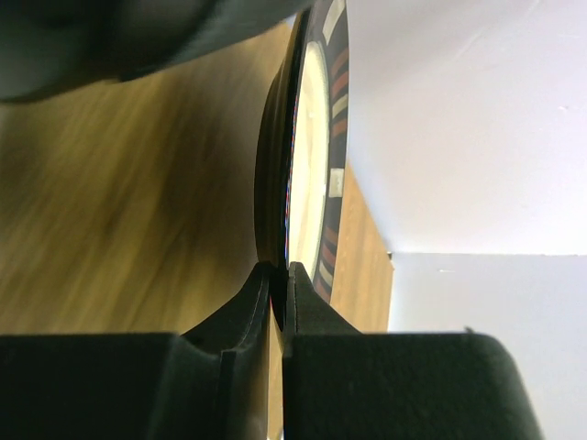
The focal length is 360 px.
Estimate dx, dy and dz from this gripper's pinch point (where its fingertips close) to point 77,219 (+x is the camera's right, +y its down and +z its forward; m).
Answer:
(-0.087, -0.021, 0.004)

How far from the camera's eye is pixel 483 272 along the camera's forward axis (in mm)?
741

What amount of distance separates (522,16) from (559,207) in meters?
0.361

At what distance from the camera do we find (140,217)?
183mm

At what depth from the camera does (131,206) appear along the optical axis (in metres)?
0.178

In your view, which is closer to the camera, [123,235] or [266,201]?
[266,201]

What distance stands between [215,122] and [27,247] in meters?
0.138

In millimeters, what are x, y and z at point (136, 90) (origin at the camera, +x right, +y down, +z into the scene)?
(-81, -67, 181)

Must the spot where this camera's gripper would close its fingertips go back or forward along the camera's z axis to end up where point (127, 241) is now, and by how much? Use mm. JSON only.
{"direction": "forward", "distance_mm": 27}

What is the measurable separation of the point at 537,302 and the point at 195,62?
0.736m

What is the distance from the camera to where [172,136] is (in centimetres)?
20.4

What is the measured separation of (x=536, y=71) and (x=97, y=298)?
45.1cm

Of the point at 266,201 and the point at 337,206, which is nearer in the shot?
the point at 266,201

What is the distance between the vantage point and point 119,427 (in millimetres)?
29

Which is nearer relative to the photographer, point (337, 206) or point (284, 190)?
point (284, 190)

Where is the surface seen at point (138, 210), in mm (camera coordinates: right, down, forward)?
(-80, -6, 182)

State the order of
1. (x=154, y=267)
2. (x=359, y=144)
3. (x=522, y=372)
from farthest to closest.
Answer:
(x=522, y=372) → (x=359, y=144) → (x=154, y=267)

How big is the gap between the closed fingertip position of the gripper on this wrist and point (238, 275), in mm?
118

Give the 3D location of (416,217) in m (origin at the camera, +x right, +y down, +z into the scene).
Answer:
(0.229, -0.008, 0.682)

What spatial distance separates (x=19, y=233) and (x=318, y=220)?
19.1 centimetres

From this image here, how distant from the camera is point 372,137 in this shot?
0.518 metres

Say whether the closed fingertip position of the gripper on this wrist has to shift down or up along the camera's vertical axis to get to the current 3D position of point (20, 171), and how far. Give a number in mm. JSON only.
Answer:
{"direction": "up", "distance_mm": 38}

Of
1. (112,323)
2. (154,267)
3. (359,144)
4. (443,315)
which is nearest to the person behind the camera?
(112,323)

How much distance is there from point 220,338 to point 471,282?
0.773 meters

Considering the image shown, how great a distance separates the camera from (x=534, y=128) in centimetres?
44.4

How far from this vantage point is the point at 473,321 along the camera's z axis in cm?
70.4

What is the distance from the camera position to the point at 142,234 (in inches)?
7.26
